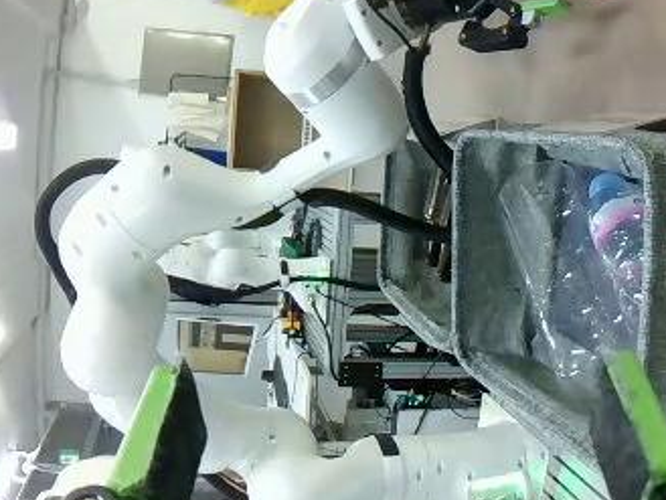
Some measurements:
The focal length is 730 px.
Estimate the distance from the camera to the surface at <71, 409>. Reply in plain English.

The camera is separated from the surface at <71, 409> by 20.4 ft.

Estimate the distance from the camera to the surface at <436, 211>. Reply in plain English.

The camera is separated from the surface at <436, 211> by 3.2 ft.

Estimate the distance from the camera to the surface at <92, 69>. Reply in plain English.

The camera is separated from the surface at <92, 69> by 19.5 ft.

Estimate the distance from the camera to the surface at <395, 349>. Reply in plain English.

The camera is separated from the surface at <395, 349> by 8.8 ft.

Estimate the distance from the camera to the surface at <221, 29>. Reply in plain English.

The camera is separated from the surface at <221, 29> by 19.9 ft.

Estimate the distance from the camera to the surface at <254, 122>. Reply in plain English.

The camera is separated from the surface at <254, 122> by 8.4 ft.

Could you work out the distance between the surface at <254, 122> and the surface at <436, 211>? Reply in plain English.

Going straight from the surface at <254, 122> to the surface at <436, 211> covers 5.5 ft.

Distance of the surface at <23, 448> from the lens? Reply in plain English.

The depth of the surface at <23, 448> is 15.7 ft.

